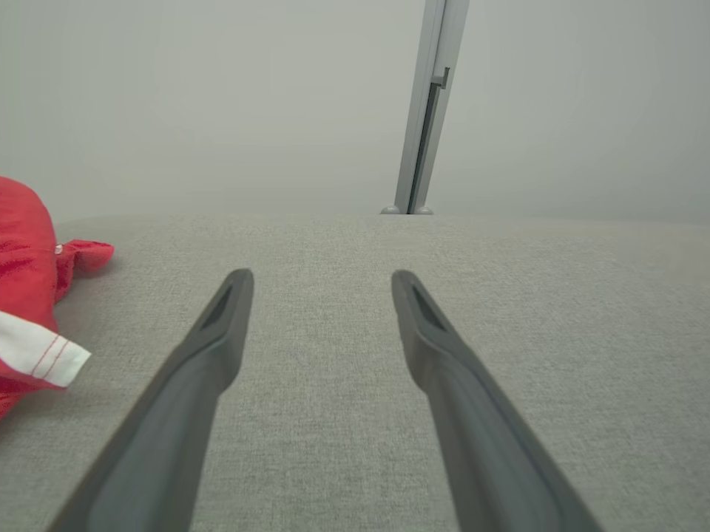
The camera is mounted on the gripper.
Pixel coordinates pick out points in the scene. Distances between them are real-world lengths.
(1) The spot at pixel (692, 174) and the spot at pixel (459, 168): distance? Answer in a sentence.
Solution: The straight-line distance between the spot at pixel (692, 174) and the spot at pixel (459, 168) is 49.1 cm.
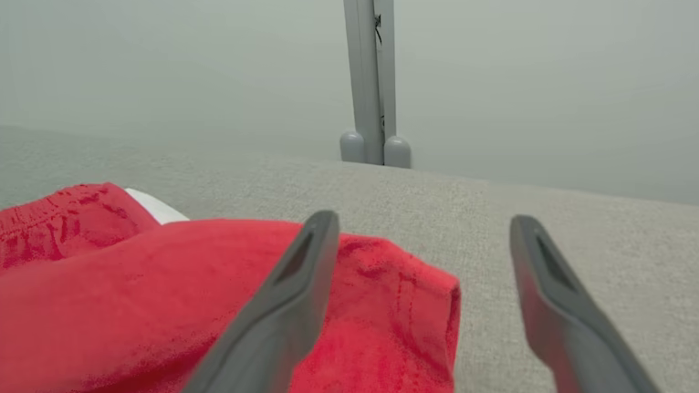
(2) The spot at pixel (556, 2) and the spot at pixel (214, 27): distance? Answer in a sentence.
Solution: The straight-line distance between the spot at pixel (556, 2) and the spot at pixel (214, 27) is 46.3 cm.
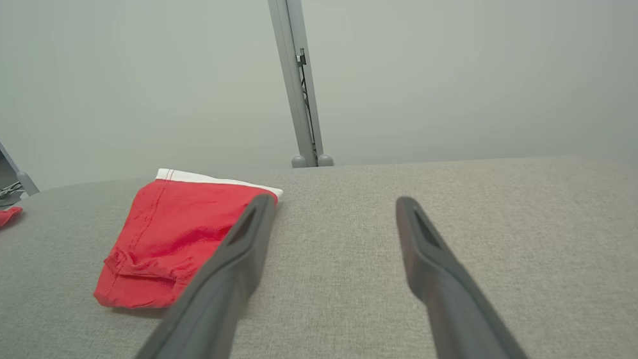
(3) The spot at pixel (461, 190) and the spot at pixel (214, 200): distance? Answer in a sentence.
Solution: The straight-line distance between the spot at pixel (461, 190) and the spot at pixel (214, 200) is 29.5 cm.
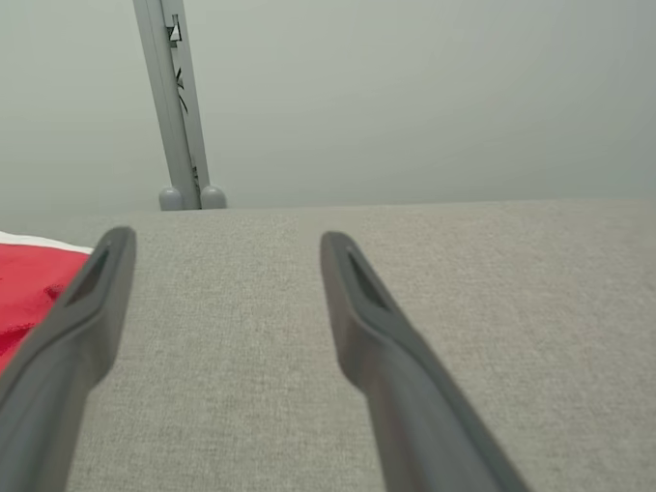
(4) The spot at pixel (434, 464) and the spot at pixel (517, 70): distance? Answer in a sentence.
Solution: The straight-line distance between the spot at pixel (434, 464) and the spot at pixel (517, 70) is 66.0 cm.
